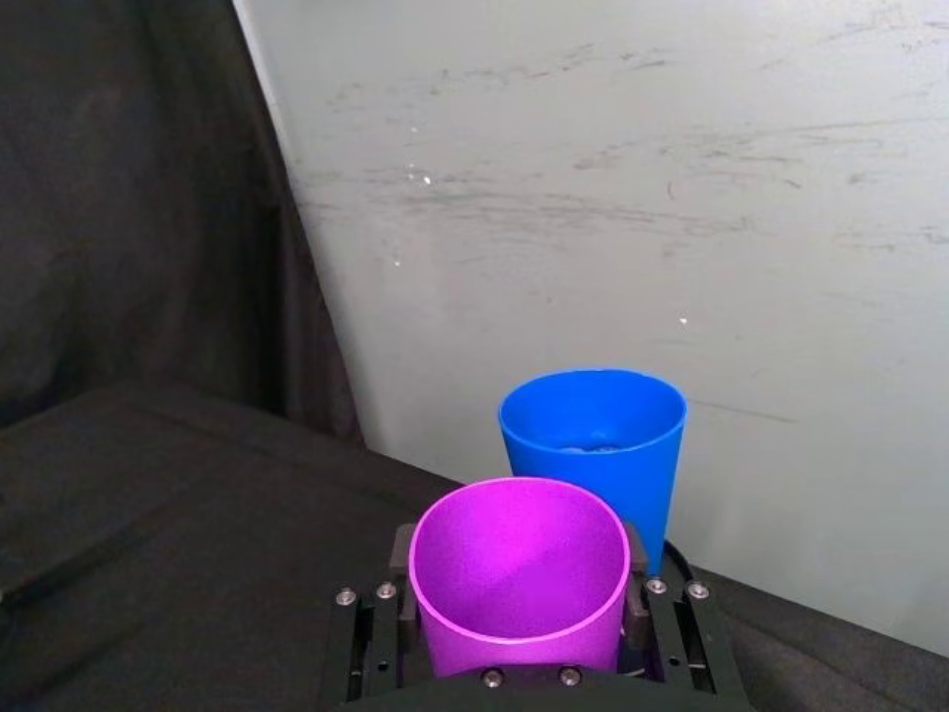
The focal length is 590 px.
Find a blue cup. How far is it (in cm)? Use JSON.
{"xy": [598, 429], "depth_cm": 23.5}
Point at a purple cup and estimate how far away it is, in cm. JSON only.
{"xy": [519, 559], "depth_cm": 15.6}
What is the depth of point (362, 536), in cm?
42.1
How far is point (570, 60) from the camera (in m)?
0.542
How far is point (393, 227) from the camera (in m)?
0.791
